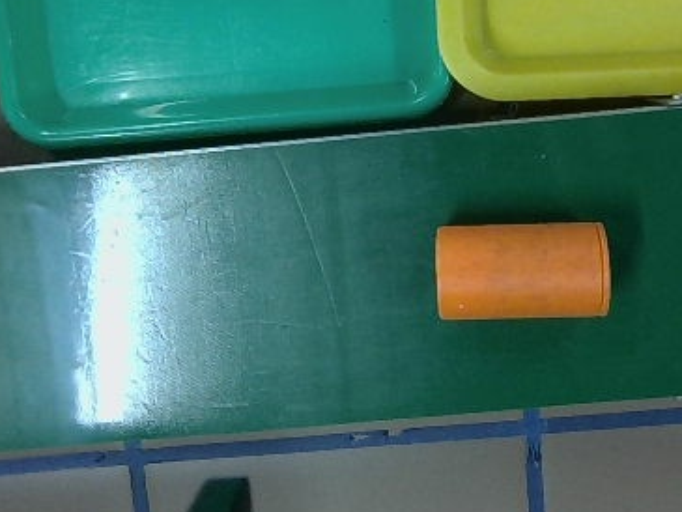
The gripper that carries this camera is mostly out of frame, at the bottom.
sideways alignment to the orange cylinder at pixel column 527, row 271 - Right: 0.026 metres
the orange cylinder at pixel column 527, row 271 distance from lens - 0.411 metres
